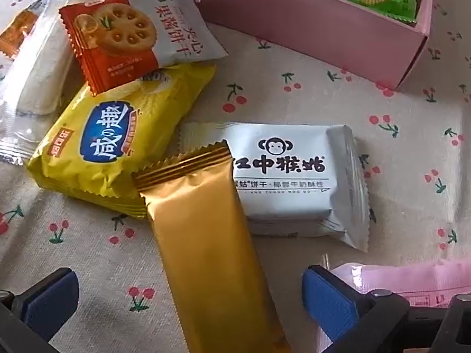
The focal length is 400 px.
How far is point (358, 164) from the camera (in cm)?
17.4
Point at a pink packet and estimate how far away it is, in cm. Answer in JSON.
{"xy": [446, 288], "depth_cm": 12.5}
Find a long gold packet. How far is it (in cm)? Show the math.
Pixel: (219, 262)
Opposite edges: (169, 287), (257, 259)
Size in pixels = √((257 - 169)² + (287 - 259)²) = 92 px
Real size ≈ 3.4 cm
Distance from the camera = focal length × real size / size in pixels = 400 × 3.4 / 92 = 14.8 cm
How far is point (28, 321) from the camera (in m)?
0.088
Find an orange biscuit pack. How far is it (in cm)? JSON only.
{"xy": [129, 40], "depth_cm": 17.7}
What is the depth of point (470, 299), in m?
0.077
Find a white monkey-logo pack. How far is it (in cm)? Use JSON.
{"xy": [298, 177], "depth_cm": 16.2}
